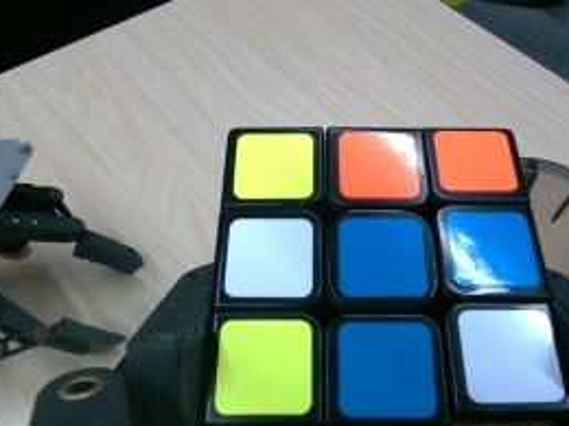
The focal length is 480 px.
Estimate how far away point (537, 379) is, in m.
0.074
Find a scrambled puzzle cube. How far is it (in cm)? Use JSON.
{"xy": [388, 280], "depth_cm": 8.1}
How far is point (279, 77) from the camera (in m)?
0.436
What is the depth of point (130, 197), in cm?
36.3
